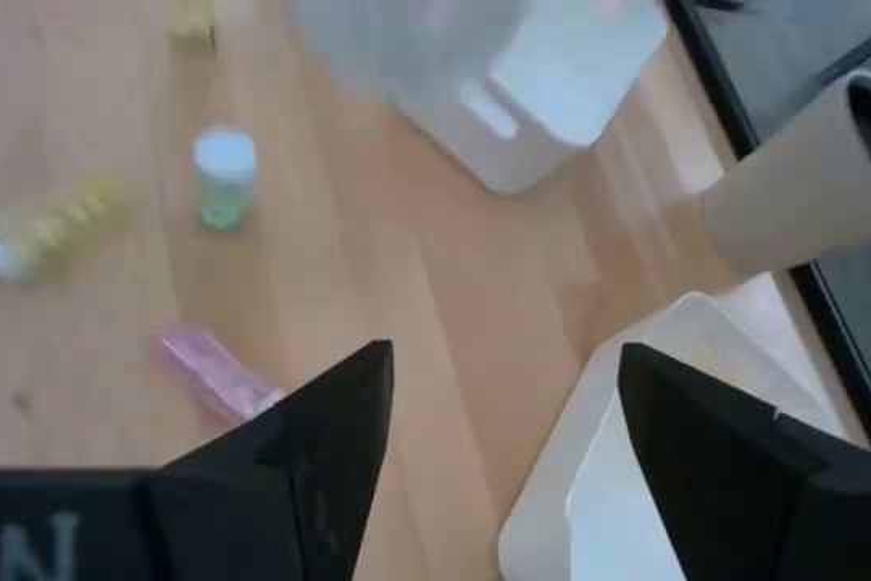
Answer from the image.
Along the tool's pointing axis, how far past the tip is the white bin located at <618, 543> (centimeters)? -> It's 15.5 centimeters.
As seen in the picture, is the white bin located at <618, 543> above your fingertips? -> Nope.
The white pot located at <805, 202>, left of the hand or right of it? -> Right, I think.
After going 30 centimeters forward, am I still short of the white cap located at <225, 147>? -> nope
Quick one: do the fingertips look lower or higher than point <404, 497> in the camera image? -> In the camera image, the fingertips appear higher than point <404, 497>.
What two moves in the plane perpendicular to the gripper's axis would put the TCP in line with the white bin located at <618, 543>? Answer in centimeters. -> In the tool frame, pointing the fingers straight at the white bin located at <618, 543> calls for a shift of 8.9 centimeters to the right and 20.6 centimeters down.
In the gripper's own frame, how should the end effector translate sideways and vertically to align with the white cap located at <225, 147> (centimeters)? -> To center the white cap located at <225, 147> on the tool axis, the gripper moves 12.0 centimeters to the left and 3.3 centimeters up.
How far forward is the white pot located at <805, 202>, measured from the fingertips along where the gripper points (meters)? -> Roughly 0.288 meters ahead of the tips.
